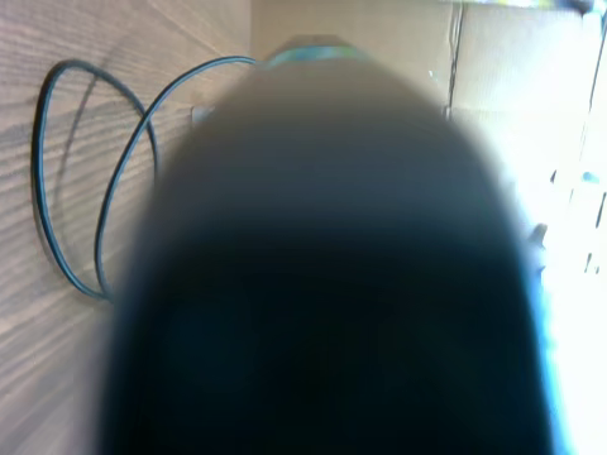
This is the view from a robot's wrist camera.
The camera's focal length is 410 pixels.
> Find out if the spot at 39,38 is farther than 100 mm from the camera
yes
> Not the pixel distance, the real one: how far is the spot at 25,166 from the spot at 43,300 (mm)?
84 mm
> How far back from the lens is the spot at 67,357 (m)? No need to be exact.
0.29 m
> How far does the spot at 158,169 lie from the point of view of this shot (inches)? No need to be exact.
17 in
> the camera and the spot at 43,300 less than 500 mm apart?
yes
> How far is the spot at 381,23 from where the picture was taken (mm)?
857 mm
